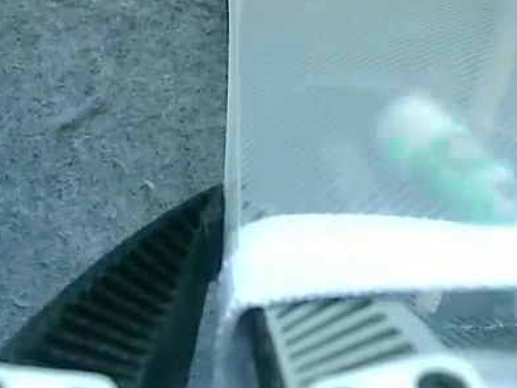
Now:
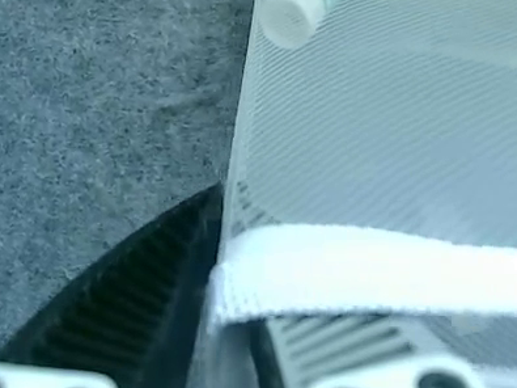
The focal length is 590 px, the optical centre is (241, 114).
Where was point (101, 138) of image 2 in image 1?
[14, 167]
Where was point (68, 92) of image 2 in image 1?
out of view
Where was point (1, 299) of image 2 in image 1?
out of view
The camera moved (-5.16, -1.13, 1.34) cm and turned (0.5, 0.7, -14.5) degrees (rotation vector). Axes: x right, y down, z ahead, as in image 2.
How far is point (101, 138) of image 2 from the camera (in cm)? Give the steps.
Match in image 1: (14, 167)
Lens distortion: small
Without the rotation = (14, 167) rotated by (-0.5, -0.7, 14.5) degrees = (-1, 113)
Shift in x = -1 - 101 = -102 px
Pixels from centre = -1 - 241 = -242 px
Depth = (focal length * move right - pixels from centre * move ahead) / shift = (590 * (-5.16) - (-242) * 1.34) / (-102) = (-3044.4 - (-324.28)) / (-102) = -2720.12 / (-102) = 26.7 cm
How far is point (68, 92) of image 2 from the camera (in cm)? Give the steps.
Match in image 1: out of view, so can't triangulate
Estimated depth ~ 26.8 cm
